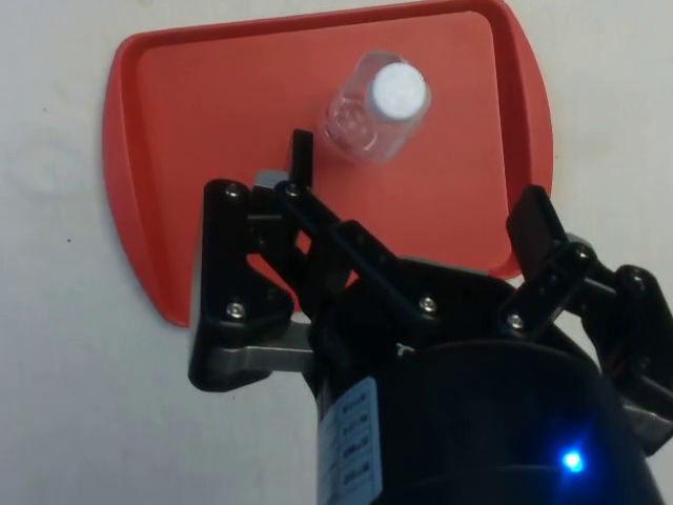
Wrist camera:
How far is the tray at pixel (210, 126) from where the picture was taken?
About 0.571 meters

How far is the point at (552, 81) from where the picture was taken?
About 0.601 meters

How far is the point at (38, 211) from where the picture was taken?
About 0.566 meters

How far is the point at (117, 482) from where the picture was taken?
About 0.605 meters

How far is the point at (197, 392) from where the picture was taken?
About 0.601 meters

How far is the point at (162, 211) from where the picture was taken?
About 0.574 meters

